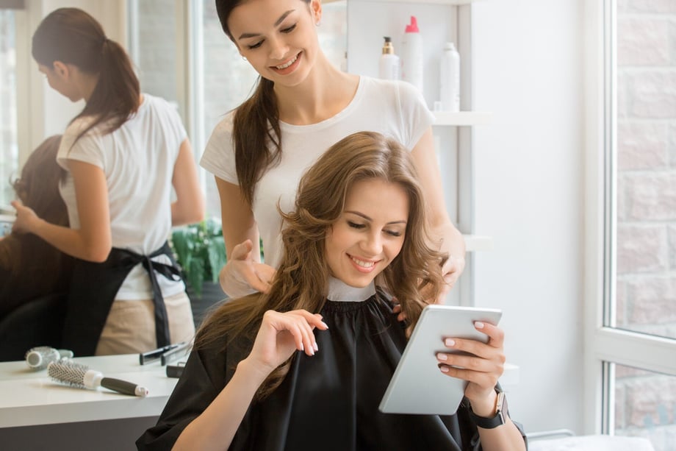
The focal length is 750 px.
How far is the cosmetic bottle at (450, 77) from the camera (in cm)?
220.9
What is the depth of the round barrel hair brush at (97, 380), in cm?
194.1
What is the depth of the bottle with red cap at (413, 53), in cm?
215.6
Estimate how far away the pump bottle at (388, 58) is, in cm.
211.5
